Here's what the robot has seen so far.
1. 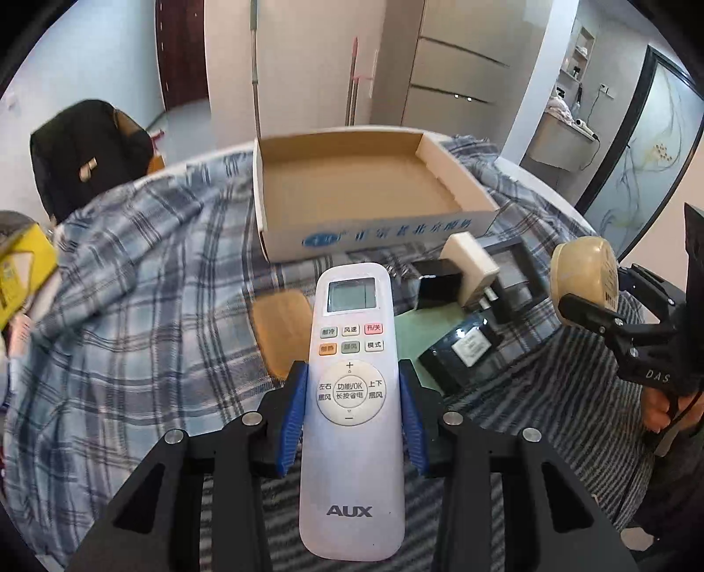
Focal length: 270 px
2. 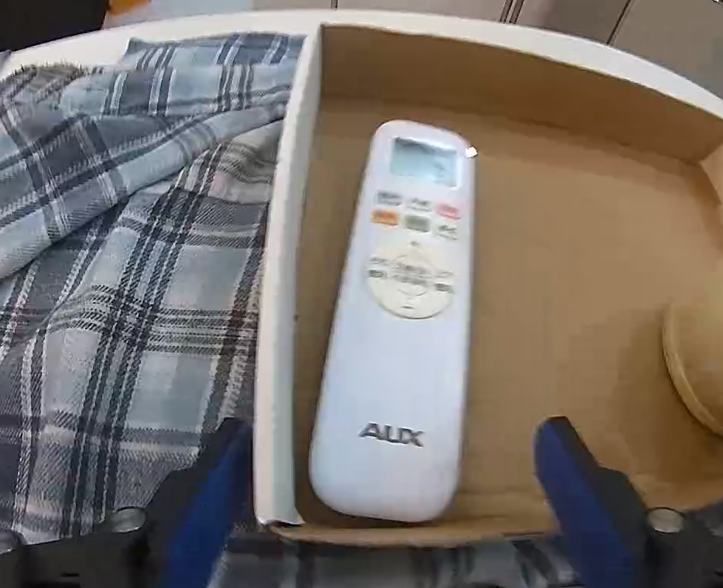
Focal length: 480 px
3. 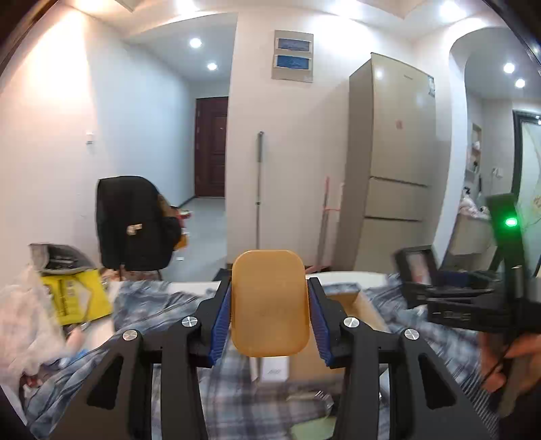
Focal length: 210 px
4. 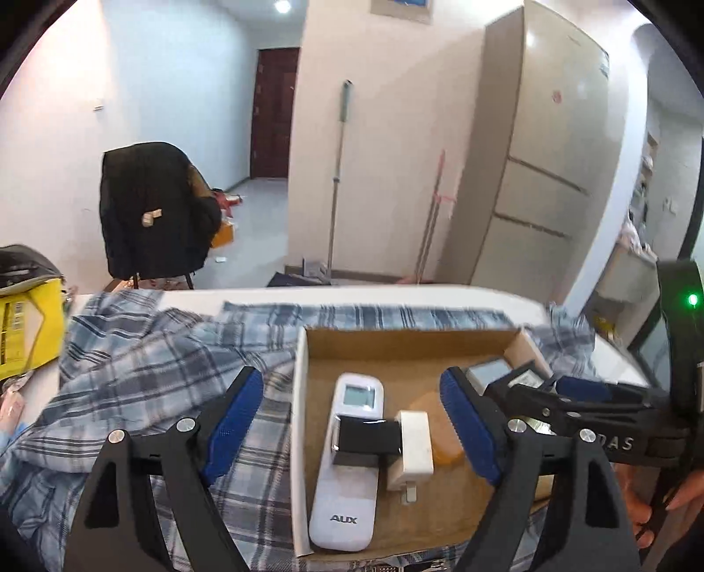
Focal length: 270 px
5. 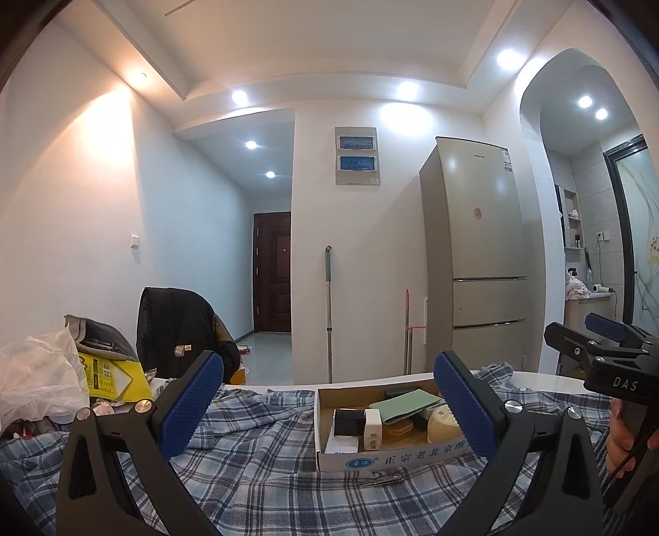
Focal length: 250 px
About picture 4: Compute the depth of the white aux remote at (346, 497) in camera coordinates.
14.1 cm.
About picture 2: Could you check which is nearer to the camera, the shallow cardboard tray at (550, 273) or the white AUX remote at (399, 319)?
The white AUX remote.
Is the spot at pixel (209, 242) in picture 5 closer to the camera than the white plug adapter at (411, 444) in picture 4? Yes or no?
No.
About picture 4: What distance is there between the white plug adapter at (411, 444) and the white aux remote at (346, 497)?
5.6 cm.
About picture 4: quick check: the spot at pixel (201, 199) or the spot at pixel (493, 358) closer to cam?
The spot at pixel (493, 358).
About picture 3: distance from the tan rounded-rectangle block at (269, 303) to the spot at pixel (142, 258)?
143.1 cm.
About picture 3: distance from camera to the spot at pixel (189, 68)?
245.5 cm.
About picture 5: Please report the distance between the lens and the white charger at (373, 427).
27.8 cm.
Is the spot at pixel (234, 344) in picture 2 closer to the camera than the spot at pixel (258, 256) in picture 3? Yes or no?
No.
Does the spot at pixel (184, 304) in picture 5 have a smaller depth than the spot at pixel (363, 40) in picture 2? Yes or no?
No.
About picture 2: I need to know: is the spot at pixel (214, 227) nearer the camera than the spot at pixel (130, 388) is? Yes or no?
No.
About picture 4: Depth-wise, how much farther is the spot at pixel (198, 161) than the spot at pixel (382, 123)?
105.2 cm.
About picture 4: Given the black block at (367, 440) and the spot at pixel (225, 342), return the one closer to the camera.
The black block at (367, 440).
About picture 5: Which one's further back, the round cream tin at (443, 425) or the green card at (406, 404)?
The green card.
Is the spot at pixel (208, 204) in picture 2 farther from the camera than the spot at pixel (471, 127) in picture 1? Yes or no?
No.
